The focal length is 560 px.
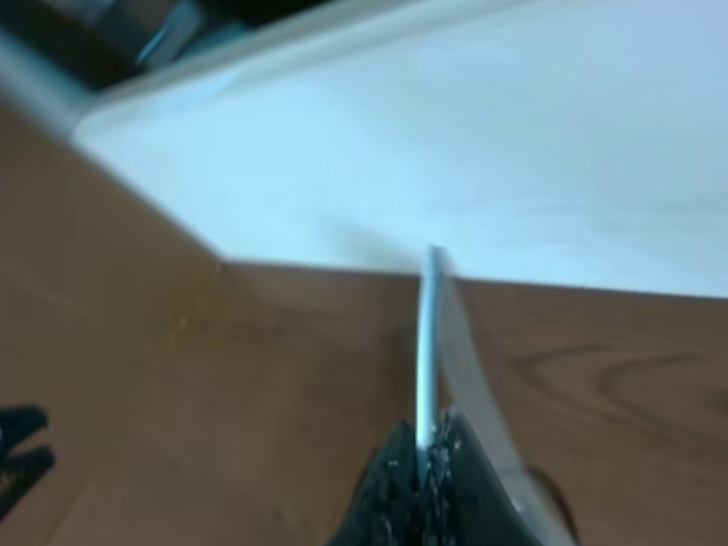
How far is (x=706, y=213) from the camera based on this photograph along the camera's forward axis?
43.2cm

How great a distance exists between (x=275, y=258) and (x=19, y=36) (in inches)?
20.04

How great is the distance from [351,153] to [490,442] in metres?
0.342

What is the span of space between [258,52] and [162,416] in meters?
0.657

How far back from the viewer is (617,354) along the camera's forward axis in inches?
21.62

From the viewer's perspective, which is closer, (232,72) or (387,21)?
(387,21)

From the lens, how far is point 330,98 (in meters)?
0.539

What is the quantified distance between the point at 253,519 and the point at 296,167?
1.459 ft

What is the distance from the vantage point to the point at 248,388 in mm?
879

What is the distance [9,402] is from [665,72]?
3.288 feet

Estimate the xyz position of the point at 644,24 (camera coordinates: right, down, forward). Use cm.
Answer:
(17.3, -15.3, 32.4)

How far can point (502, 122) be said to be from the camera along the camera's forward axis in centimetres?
45.6

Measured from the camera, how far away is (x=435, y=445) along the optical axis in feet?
0.283

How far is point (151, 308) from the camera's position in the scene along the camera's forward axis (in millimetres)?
1058

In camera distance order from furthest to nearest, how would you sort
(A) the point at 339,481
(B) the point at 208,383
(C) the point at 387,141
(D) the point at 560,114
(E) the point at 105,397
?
1. (E) the point at 105,397
2. (B) the point at 208,383
3. (A) the point at 339,481
4. (C) the point at 387,141
5. (D) the point at 560,114

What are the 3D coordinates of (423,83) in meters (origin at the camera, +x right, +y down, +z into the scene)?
(0.050, -0.159, 0.461)

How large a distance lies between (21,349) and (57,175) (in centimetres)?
28.1

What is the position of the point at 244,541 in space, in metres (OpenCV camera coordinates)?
(-0.146, 0.333, 0.709)

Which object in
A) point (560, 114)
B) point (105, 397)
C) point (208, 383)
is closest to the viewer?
point (560, 114)

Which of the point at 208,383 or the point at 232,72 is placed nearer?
the point at 232,72

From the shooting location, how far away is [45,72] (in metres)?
0.905

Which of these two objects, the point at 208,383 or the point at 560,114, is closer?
the point at 560,114

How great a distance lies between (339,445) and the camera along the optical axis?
704 mm
